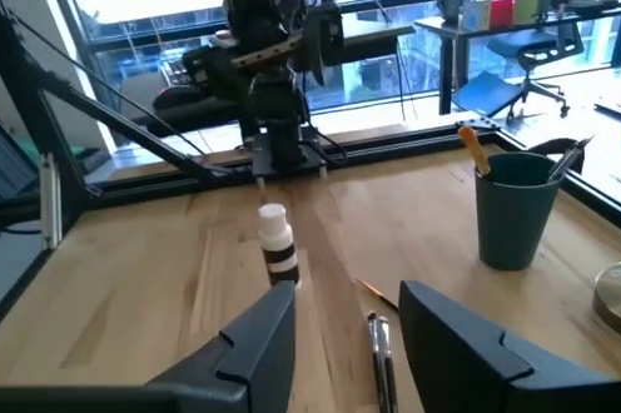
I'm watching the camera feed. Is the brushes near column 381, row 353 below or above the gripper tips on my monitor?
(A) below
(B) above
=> A
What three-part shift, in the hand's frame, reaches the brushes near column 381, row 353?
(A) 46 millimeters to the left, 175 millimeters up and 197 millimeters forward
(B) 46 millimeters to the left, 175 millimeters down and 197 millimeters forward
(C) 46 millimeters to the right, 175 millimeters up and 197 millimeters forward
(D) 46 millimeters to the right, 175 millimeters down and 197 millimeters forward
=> D
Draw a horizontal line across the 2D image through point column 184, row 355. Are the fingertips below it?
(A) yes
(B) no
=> B
